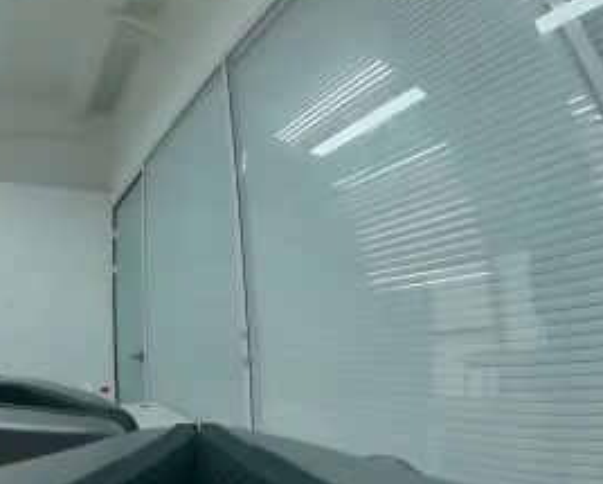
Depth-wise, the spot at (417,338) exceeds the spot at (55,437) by 26.6 in.
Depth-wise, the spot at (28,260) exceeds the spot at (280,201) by 42.3 in.
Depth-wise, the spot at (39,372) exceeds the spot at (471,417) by 56.0 in.
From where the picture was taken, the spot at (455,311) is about 28.0 in away.
